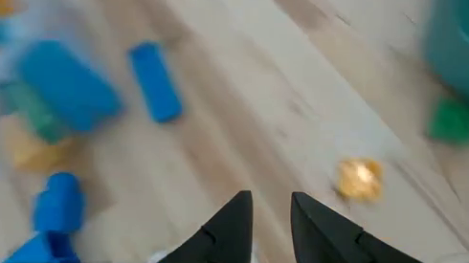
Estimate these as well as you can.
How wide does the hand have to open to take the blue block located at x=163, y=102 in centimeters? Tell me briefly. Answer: Close to 3.2 centimeters.
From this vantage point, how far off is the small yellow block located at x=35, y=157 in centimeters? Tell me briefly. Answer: The camera is 32.2 centimeters from the small yellow block located at x=35, y=157.
